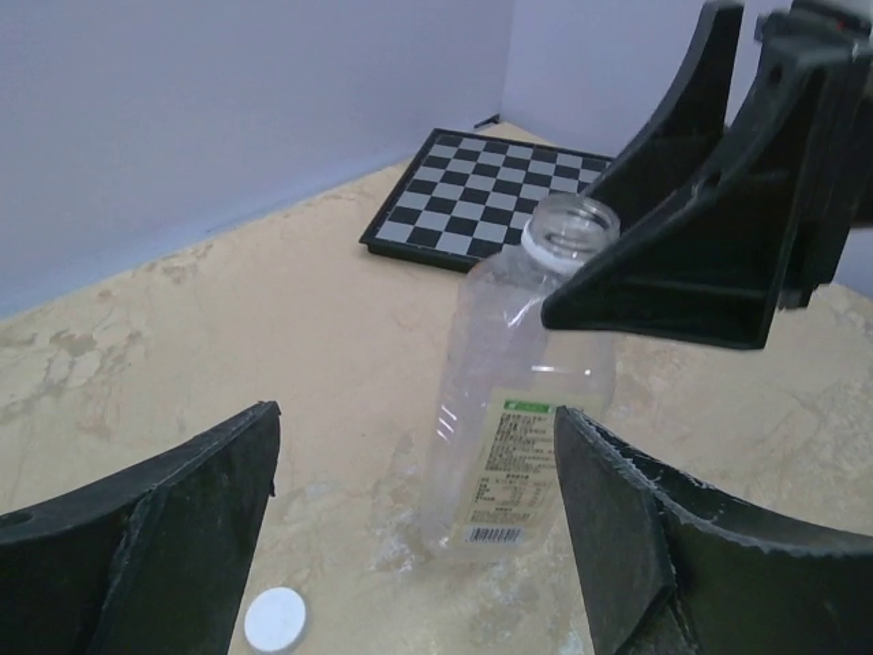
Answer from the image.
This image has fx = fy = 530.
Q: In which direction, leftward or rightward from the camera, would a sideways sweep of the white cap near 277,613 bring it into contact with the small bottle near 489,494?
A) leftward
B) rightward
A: B
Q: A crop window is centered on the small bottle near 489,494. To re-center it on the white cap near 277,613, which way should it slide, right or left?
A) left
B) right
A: A
